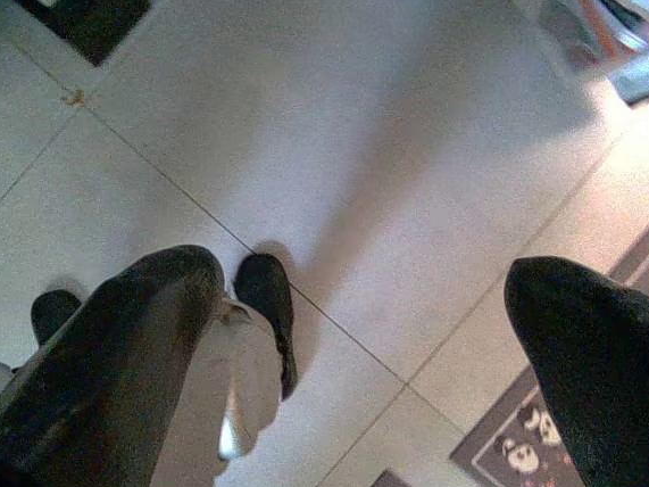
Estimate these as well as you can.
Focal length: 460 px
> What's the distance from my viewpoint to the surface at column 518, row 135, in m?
~0.624 meters
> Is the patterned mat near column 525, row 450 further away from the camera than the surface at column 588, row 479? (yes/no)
yes
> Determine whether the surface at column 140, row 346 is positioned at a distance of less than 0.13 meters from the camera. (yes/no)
yes
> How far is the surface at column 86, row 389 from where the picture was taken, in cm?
~5.8 centimeters
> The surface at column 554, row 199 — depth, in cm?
~62.6 centimeters
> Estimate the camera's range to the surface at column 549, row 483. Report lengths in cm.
~65.7 centimeters
